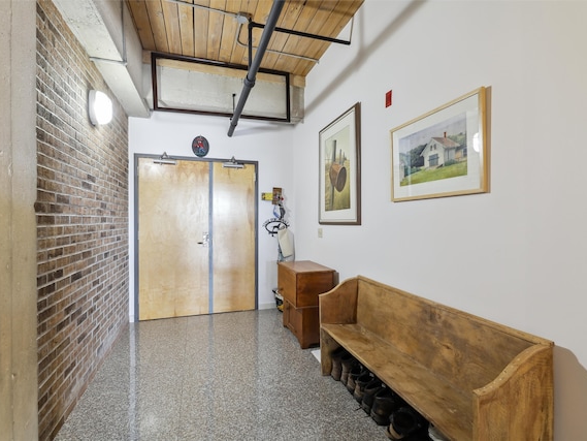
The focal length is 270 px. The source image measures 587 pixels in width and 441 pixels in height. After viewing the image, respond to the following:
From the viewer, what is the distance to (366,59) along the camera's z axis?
7.95 ft

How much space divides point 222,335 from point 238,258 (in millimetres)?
1120

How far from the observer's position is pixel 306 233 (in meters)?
3.72

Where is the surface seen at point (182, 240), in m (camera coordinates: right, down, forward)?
(-1.55, 0.27, 3.66)

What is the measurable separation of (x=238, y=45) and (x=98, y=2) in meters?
1.63

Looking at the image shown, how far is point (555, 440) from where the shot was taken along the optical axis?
3.78 ft

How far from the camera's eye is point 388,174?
84.2 inches

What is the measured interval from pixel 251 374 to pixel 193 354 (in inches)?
27.9

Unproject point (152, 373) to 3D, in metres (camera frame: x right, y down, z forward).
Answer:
(-1.24, 1.33, 2.30)

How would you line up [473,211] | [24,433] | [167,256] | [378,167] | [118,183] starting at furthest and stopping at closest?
1. [167,256]
2. [118,183]
3. [378,167]
4. [473,211]
5. [24,433]

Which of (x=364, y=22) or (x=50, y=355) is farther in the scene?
(x=364, y=22)

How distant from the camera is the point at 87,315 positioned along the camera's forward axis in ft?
7.03

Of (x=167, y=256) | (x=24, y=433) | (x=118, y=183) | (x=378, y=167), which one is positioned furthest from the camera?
(x=167, y=256)

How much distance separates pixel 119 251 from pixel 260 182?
6.62 feet

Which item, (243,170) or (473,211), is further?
(243,170)

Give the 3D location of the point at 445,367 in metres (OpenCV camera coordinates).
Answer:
(0.86, 0.84, 1.56)

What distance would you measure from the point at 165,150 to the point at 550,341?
3988 mm

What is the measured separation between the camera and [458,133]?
1.54m

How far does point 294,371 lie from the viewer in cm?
236

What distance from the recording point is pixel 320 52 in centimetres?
328

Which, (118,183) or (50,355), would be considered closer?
(50,355)

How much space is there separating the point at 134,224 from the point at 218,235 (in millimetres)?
1084

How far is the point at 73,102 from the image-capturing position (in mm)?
1925
